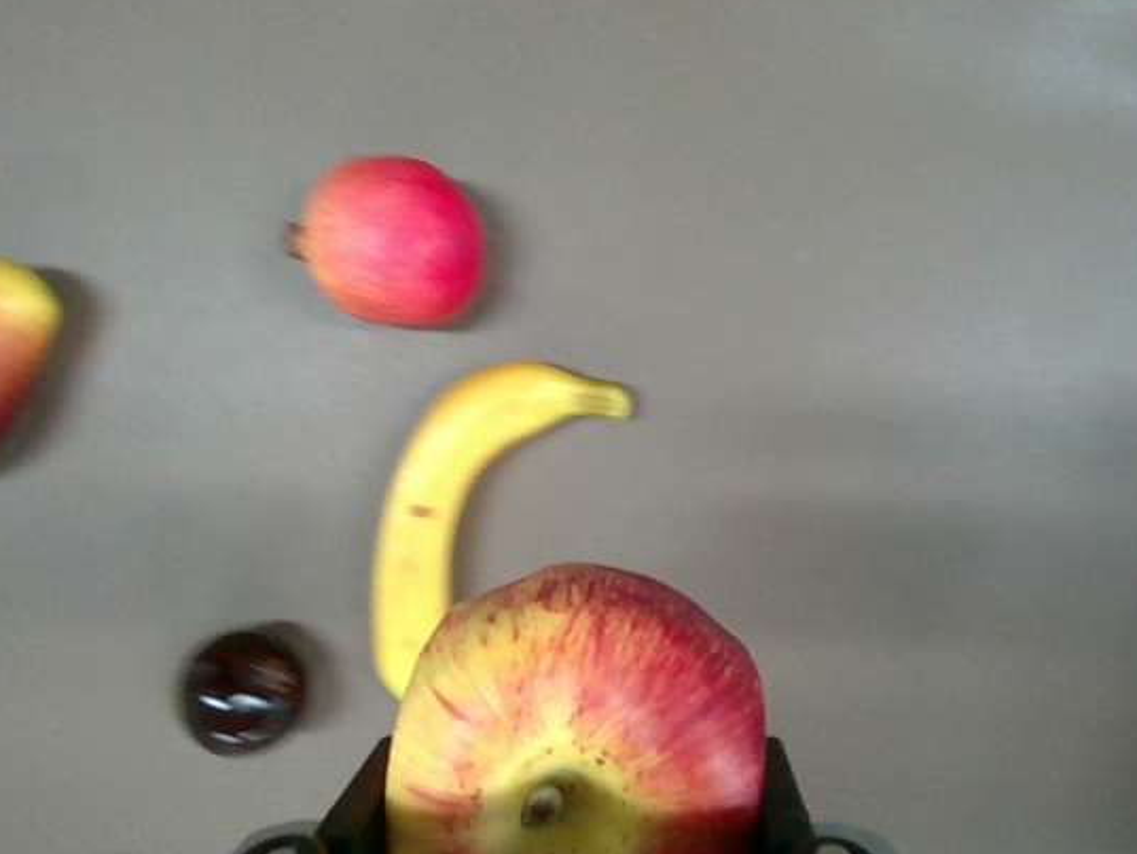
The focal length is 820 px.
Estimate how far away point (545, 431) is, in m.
0.421
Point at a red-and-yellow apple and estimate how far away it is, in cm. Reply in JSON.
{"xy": [3, 312], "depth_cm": 36.7}
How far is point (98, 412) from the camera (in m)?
0.414
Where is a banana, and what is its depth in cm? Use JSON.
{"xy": [502, 403], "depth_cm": 38.6}
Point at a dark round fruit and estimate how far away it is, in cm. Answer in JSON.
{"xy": [244, 689], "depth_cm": 38.4}
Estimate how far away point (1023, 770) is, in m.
0.448
